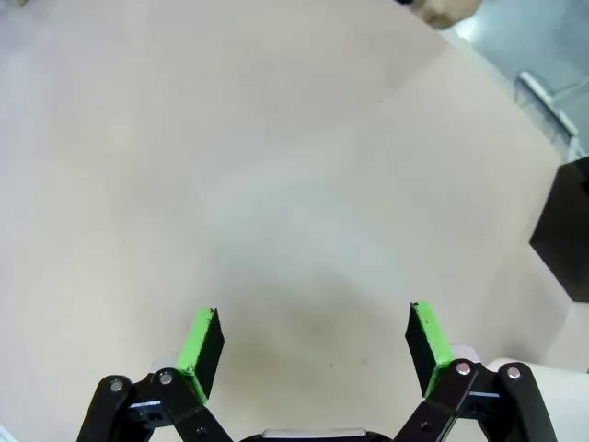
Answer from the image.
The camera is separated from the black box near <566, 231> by 23.2 cm.
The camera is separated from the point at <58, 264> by 22.6 cm.
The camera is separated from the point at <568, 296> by 27.9 cm.
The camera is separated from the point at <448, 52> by 28.5 cm.
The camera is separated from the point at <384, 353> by 25.0 cm.
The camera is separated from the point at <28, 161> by 22.9 cm.
